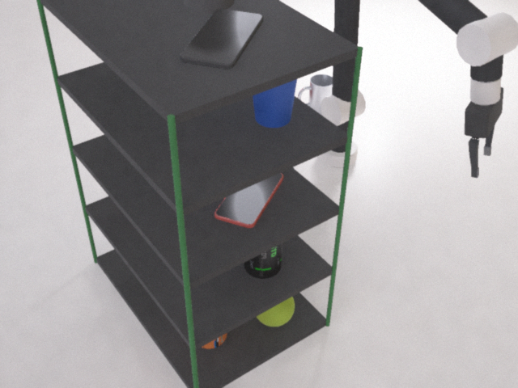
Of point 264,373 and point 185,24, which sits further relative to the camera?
point 264,373

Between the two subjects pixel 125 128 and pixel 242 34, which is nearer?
pixel 242 34

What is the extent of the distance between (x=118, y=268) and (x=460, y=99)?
1.123m

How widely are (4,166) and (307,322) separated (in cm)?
89.4

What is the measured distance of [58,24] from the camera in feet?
7.473

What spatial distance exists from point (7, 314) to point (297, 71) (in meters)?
0.815

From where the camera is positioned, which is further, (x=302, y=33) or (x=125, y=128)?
(x=125, y=128)

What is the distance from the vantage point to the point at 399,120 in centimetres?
184.9

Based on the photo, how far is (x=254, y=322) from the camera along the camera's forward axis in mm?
1288

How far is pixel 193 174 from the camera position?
93.1 cm

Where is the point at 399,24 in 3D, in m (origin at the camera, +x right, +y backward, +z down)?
(0.487, -2.298, -0.588)

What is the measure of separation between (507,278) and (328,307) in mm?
418

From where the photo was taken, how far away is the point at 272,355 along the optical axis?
123.6 centimetres

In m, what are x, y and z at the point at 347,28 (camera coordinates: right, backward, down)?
(0.196, -1.467, -0.366)

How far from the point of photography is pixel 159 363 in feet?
4.035

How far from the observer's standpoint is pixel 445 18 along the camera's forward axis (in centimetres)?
119.9

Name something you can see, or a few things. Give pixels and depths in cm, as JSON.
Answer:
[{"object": "mug", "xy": [317, 90], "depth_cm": 181.3}]

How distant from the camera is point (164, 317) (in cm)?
129.6
